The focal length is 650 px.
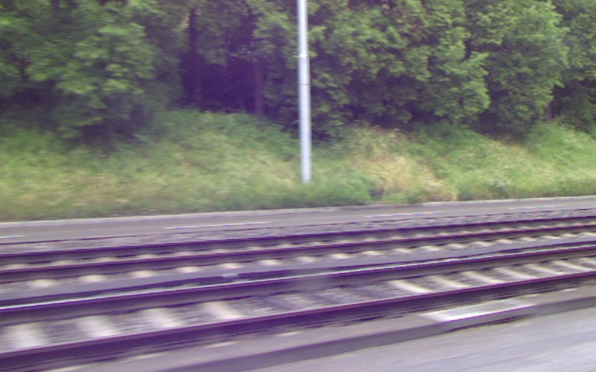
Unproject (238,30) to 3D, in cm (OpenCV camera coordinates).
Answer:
(-375, -934, 4020)

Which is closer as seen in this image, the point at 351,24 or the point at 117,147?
the point at 117,147

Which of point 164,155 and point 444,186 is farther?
point 444,186

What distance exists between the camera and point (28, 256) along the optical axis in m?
9.31

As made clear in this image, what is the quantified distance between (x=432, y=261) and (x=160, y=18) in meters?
14.9

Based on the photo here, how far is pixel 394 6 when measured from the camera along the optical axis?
1195 inches

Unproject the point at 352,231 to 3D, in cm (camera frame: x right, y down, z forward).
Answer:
(105, 84, 1283)

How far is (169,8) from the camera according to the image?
21382 millimetres

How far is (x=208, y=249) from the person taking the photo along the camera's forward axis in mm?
9370

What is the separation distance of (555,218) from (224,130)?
42.5 feet

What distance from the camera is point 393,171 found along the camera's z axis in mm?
26614

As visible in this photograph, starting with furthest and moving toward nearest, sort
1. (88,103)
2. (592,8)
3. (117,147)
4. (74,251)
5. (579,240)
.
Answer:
(592,8) > (117,147) > (88,103) > (579,240) > (74,251)

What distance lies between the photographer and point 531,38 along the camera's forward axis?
3284 centimetres

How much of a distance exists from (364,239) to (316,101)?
1595 centimetres

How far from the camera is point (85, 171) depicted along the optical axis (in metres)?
19.5

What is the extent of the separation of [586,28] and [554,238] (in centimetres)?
2988

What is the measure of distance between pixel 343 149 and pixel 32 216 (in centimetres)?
1341

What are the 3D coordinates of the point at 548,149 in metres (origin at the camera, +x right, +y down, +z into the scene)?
(12.99, -1.84, 34.89)

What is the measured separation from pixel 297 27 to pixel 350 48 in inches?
106

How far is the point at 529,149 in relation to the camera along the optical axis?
33.8 m

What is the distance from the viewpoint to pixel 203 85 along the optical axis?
36612 mm

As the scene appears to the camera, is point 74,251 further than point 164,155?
No

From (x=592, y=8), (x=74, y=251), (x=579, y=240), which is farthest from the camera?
(x=592, y=8)
